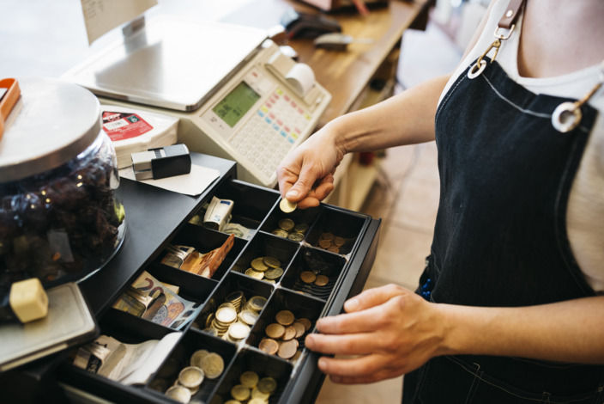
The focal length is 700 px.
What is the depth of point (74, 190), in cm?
77.5
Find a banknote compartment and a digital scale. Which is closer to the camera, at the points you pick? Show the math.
Banknote compartment: pixel (184, 287), depth ≈ 90.6 cm
Digital scale: pixel (212, 88), depth ≈ 110.9 cm
Depths: 90.6 < 110.9
Closer: banknote compartment
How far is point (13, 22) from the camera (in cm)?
159.6
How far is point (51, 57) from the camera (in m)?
1.484
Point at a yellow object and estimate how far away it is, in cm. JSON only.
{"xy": [28, 300], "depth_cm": 72.0}
